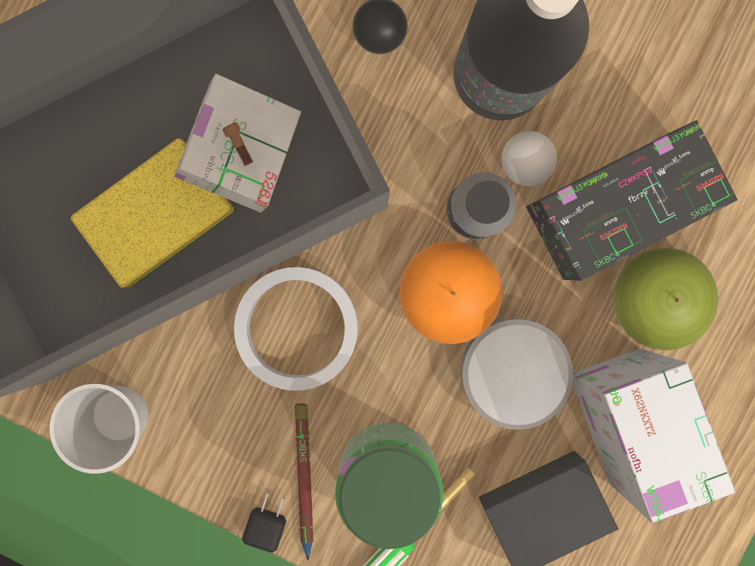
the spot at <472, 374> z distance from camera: 95.1 centimeters
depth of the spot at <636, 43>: 98.3 centimeters
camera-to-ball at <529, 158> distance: 94.1 centimeters
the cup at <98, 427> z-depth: 98.2 centimeters
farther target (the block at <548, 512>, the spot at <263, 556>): the spot at <263, 556>
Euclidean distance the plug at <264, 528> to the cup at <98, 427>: 15.5 centimeters
